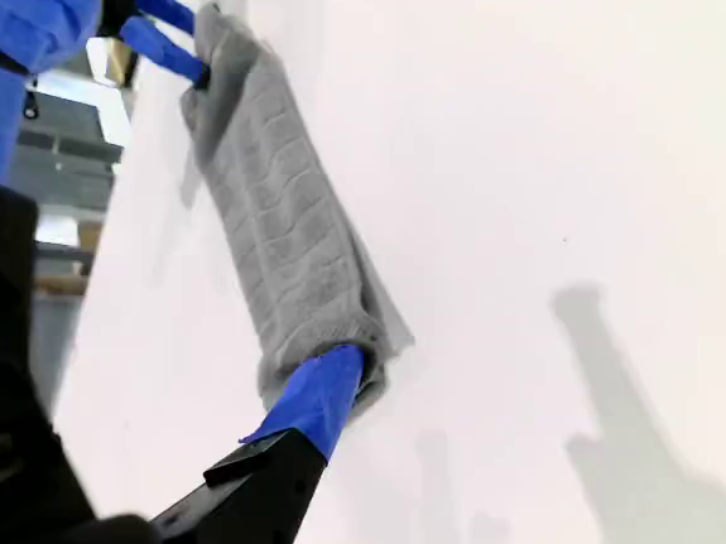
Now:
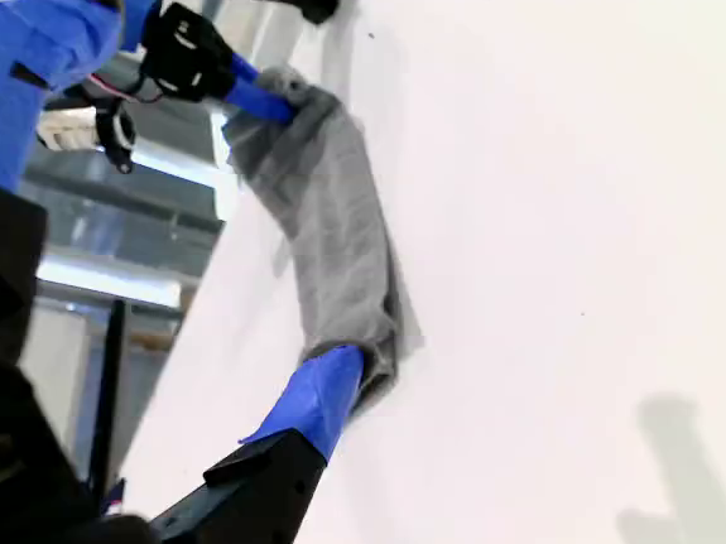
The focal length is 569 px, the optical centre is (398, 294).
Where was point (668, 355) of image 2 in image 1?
[665, 276]
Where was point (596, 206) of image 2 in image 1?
[580, 120]
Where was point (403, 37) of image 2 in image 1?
out of view
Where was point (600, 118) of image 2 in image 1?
[580, 20]
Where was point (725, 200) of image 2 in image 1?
[724, 107]
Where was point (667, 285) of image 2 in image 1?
[662, 203]
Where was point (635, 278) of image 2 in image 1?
[627, 197]
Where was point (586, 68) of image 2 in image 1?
out of view
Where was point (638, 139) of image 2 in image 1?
[624, 43]
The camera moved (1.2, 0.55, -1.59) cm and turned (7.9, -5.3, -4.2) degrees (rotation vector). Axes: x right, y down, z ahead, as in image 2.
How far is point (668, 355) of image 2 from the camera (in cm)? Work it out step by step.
Match in image 1: (665, 276)
Lens distortion: small
With the camera's turn undone = (665, 276) rotated by (-7.9, 5.3, 4.2) degrees = (732, 379)
Disparity in x = 732 - 668 = 64 px
Pixels from centre = 732 - 398 = 334 px
Depth = (focal length × move right - pixels from centre × move ahead) / disparity = (569 × 1.2 - 334 × (-1.59)) / 64 = (682.8 - (-531.06)) / 64 = 1213.86 / 64 = 19.0 cm
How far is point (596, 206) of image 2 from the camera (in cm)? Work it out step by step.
Match in image 1: (580, 120)
Lens distortion: small
With the camera's turn undone = (580, 120) rotated by (-7.9, 5.3, 4.2) degrees = (643, 214)
Disparity in x = 643 - 596 = 47 px
Pixels from centre = 643 - 398 = 245 px
Depth = (focal length × move right - pixels from centre × move ahead) / disparity = (569 × 1.2 - 245 × (-1.59)) / 47 = (682.8 - (-389.55)) / 47 = 1072.35 / 47 = 22.8 cm
